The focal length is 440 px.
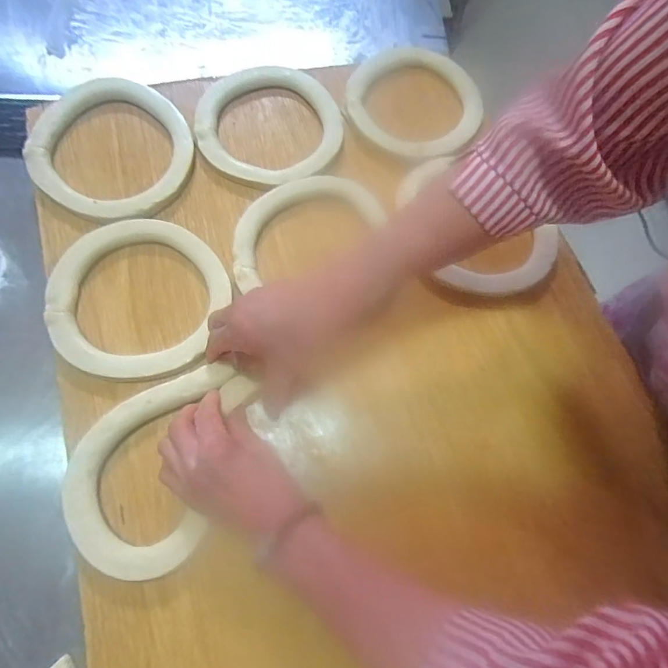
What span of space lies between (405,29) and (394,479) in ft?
2.022

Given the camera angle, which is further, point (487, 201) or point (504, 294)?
point (504, 294)

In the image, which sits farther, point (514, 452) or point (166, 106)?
point (166, 106)

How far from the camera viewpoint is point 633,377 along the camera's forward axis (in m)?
0.435

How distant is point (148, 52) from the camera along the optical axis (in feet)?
2.020

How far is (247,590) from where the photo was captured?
36.5 centimetres

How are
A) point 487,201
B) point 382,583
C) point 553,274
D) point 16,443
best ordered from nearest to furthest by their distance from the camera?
1. point 382,583
2. point 487,201
3. point 16,443
4. point 553,274

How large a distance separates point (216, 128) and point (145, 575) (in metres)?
0.459

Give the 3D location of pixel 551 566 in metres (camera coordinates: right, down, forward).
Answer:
(0.181, 0.193, 0.364)

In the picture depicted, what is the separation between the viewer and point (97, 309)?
438mm

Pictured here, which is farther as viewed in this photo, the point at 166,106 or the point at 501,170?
the point at 166,106

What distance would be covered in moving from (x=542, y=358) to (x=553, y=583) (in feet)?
0.644

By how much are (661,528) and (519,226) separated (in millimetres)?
294

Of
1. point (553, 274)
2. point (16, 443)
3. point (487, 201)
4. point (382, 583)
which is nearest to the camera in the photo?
point (382, 583)

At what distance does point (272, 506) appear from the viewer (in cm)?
31.1

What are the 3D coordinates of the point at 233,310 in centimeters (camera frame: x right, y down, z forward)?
(-8.2, -1.9, 35.7)

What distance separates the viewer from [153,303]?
0.444 m

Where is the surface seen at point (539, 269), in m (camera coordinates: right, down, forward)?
(0.217, -0.068, 0.462)

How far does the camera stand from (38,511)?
1.272ft

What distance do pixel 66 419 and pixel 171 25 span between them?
0.558 m

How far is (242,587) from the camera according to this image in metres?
0.365

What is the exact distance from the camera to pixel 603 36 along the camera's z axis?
10.16 inches

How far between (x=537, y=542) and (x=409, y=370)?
18.2 cm
